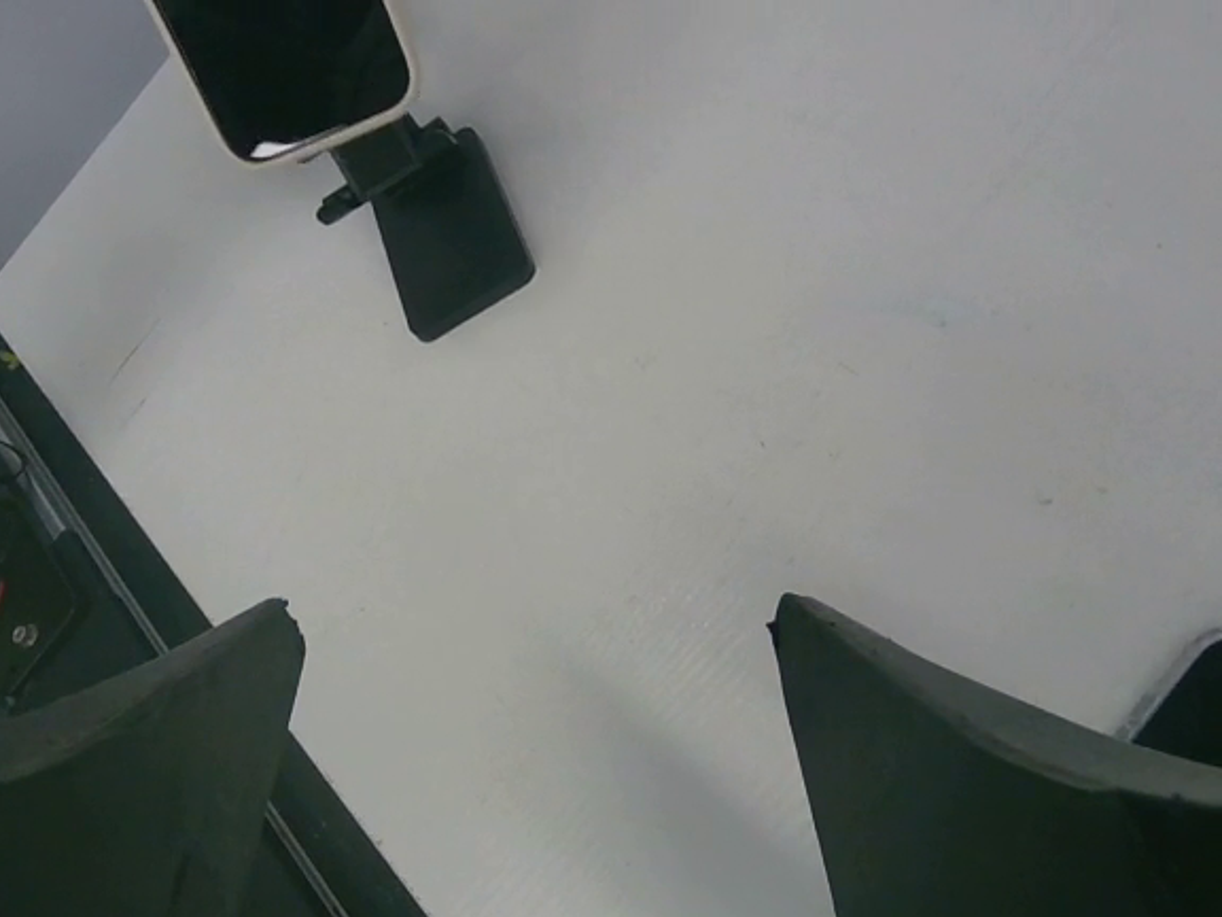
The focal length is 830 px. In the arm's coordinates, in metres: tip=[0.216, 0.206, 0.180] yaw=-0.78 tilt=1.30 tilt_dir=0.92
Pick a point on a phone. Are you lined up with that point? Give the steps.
Phone: at (291, 64)
Where the gripper would land if lowered vertically: (742, 733)
Error right in the image ≈ -0.096 m
Error up in the image ≈ 0.203 m
Image right, in the arm's axes = (cos(yaw), sin(yaw)) = (cos(-0.78), sin(-0.78)) = (0.711, -0.703)
Image up, in the arm's axes = (-sin(yaw), cos(yaw)) = (0.703, 0.711)
Move = error right · image right + error up · image up = -0.096 · (0.711, -0.703) + 0.203 · (0.703, 0.711) = (0.074, 0.212) m
Target = tip + move = (0.216, 0.206) + (0.074, 0.212) = (0.290, 0.418) m
Distance to move = √(0.074² + 0.212²) = 0.225 m
Lined up (within 0.02 m)? 0.225 ≥ 0.02, so no
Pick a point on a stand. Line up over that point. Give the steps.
Stand: at (455, 234)
Where the gripper would land if lowered vertically: (742, 733)
Error right in the image ≈ -0.119 m
Error up in the image ≈ 0.254 m
Image right, in the arm's axes = (cos(yaw), sin(yaw)) = (cos(-0.78), sin(-0.78)) = (0.711, -0.703)
Image up, in the arm's axes = (-sin(yaw), cos(yaw)) = (0.703, 0.711)
Move = error right · image right + error up · image up = -0.119 · (0.711, -0.703) + 0.254 · (0.703, 0.711) = (0.094, 0.264) m
Target = tip + move = (0.216, 0.206) + (0.094, 0.264) = (0.310, 0.470) m
Distance to move = √(0.094² + 0.264²) = 0.280 m
Lined up already (within 0.02 m)? 0.280 ≥ 0.02, so no
